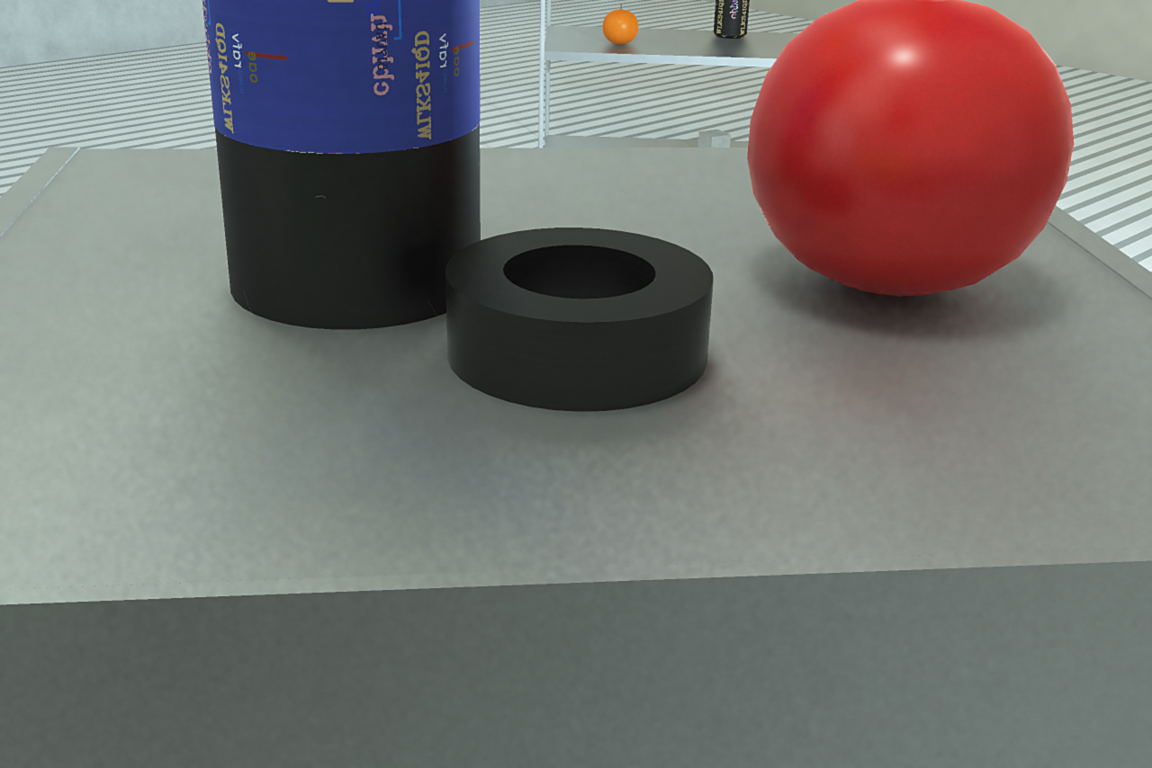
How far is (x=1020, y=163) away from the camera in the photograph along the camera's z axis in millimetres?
277

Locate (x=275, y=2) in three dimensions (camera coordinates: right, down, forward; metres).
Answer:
(-0.060, -0.076, 0.258)

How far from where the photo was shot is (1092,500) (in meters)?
0.228

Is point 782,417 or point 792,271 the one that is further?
point 792,271

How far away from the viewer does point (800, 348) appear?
0.285m

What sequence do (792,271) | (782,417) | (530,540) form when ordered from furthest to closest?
(792,271) > (782,417) > (530,540)

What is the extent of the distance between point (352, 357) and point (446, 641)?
3.51 inches

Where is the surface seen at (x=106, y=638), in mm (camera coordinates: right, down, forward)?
(-71, 39, 196)

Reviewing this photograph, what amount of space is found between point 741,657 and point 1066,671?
0.057 metres

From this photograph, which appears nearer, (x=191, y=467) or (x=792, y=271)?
(x=191, y=467)

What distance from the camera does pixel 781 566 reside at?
0.206 metres

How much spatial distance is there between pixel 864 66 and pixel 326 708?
0.568ft

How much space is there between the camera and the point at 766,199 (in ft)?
0.996

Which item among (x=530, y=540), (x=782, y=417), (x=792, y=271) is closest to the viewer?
(x=530, y=540)

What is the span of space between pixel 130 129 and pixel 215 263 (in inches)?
91.71

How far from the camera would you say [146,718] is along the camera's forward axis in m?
0.203

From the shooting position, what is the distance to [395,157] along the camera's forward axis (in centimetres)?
27.4

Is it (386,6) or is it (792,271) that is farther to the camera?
(792,271)

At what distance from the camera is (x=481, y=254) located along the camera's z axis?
0.913ft

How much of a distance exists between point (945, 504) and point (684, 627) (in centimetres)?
5.4

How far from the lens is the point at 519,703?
0.688ft

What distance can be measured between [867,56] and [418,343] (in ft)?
0.378

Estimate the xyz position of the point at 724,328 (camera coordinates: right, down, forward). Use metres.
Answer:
(0.034, -0.013, 0.294)
